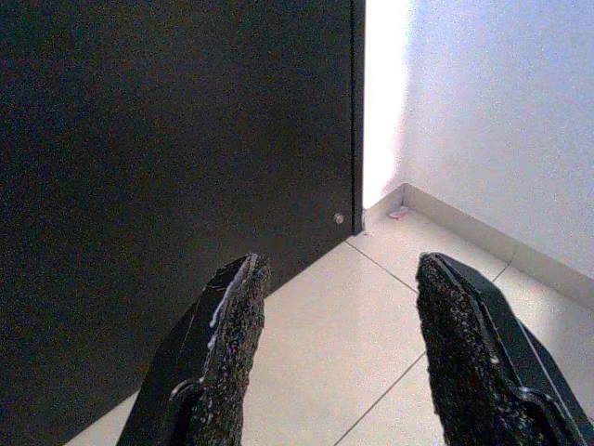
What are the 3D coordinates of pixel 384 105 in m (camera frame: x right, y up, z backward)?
(0.221, 0.286, -0.979)

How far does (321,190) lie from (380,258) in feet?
0.977

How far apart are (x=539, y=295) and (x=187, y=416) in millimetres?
1127

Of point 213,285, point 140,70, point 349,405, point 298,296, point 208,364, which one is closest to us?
point 208,364

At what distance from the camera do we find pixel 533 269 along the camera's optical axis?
99.6 cm

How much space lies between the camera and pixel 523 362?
0.067m

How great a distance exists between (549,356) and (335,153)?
889 mm

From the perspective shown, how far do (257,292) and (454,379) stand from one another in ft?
0.175

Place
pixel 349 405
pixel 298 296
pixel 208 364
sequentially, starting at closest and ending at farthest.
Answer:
pixel 208 364
pixel 349 405
pixel 298 296

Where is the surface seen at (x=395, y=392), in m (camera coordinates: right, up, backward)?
(0.215, -0.396, -0.832)

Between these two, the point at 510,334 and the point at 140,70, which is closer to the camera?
the point at 510,334

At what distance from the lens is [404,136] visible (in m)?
1.089

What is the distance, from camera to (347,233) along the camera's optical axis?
115.5 cm

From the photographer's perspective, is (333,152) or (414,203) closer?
(333,152)

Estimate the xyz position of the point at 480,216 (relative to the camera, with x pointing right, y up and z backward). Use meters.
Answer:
(0.505, -0.002, -1.046)

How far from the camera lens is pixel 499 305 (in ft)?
0.260

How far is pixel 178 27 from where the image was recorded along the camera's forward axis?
22.33 inches

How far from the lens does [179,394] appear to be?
64 millimetres

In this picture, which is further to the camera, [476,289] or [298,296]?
[298,296]

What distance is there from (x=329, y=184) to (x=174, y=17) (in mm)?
544

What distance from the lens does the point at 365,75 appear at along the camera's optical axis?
89.2 cm

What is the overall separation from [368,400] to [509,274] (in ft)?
1.728

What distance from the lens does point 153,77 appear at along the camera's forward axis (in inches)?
22.84
